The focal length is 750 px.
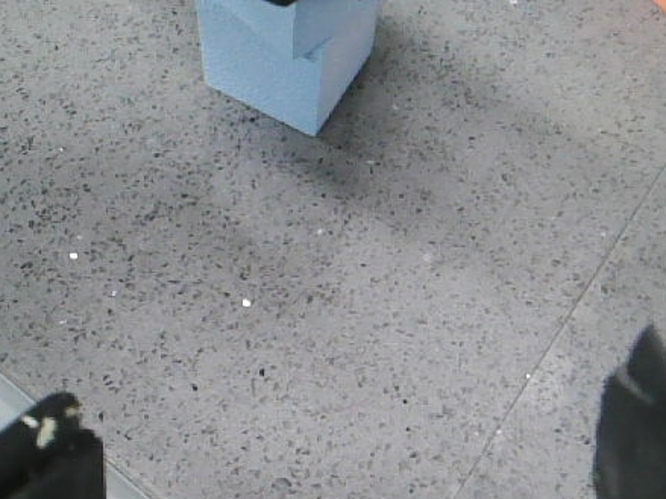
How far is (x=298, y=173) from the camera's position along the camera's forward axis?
0.334 m

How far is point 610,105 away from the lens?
36.8 centimetres

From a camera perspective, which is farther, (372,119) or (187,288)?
(372,119)

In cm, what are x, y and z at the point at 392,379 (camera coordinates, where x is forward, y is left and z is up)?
(29.5, -2.3, -5.1)

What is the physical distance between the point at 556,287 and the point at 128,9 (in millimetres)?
242

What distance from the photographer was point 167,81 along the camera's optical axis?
35.0cm

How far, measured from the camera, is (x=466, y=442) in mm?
287

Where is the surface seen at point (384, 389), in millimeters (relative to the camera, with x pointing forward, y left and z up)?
(293, -20, -55)

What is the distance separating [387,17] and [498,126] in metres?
0.083

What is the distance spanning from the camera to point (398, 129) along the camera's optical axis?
35.0 cm

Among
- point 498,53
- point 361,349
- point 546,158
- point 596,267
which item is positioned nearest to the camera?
point 361,349

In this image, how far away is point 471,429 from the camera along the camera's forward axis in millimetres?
289

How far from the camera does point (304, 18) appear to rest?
0.270 meters

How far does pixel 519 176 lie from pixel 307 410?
146 millimetres

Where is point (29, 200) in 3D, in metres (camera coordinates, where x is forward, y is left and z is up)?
(0.316, 0.128, 0.021)

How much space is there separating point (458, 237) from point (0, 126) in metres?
0.208

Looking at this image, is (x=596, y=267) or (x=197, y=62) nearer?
(x=596, y=267)

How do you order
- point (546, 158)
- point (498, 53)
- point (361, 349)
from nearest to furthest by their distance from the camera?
point (361, 349)
point (546, 158)
point (498, 53)

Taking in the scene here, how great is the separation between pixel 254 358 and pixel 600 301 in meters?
0.148

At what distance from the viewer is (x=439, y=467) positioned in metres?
0.282

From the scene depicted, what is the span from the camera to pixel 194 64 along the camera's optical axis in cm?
35.6

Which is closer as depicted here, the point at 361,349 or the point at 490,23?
the point at 361,349

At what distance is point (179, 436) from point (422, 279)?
0.116 metres
